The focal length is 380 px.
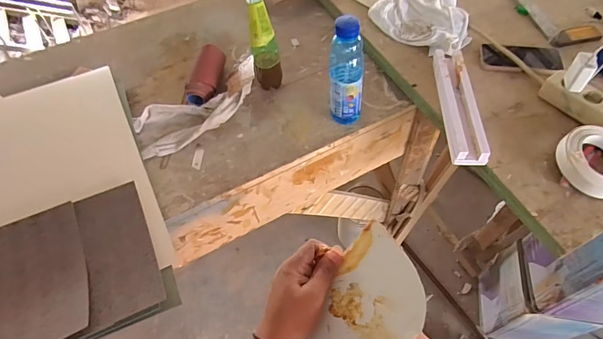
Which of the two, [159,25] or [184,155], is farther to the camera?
[159,25]

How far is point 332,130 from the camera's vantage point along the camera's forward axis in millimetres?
778

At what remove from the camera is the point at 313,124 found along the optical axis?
792mm

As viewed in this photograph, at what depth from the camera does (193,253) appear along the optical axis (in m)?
0.803

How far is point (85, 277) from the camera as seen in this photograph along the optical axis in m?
0.603

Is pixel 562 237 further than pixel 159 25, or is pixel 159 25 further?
pixel 159 25

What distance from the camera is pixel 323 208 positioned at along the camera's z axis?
0.998m

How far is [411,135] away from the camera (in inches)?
34.94

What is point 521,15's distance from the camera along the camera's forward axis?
35.60 inches

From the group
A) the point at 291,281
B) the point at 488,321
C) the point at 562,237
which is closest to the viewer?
the point at 291,281

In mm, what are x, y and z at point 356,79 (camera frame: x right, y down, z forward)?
(102, -164, 702)

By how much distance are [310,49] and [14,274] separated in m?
0.739

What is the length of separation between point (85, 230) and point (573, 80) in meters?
0.914

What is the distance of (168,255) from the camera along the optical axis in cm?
63.4

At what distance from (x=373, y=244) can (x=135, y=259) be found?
414 mm

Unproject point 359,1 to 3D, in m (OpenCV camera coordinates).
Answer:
(0.147, -0.417, 0.965)

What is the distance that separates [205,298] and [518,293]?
1.062 meters

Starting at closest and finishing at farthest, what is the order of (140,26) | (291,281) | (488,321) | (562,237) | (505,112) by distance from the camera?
(291,281), (562,237), (505,112), (140,26), (488,321)

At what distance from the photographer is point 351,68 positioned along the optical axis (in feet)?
2.274

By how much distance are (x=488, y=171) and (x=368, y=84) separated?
1.078 ft

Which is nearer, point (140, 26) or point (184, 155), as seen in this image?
point (184, 155)

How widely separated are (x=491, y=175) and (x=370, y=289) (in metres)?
0.410

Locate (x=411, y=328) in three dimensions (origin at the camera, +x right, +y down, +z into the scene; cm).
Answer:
(10.2, 14.7, 33.7)
